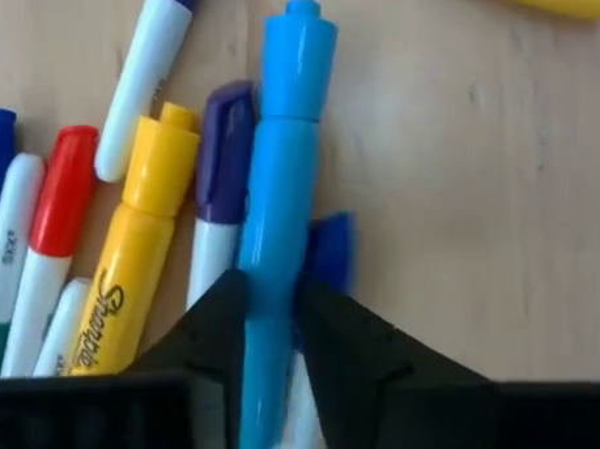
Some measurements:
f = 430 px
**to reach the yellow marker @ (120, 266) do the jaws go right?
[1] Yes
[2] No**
2

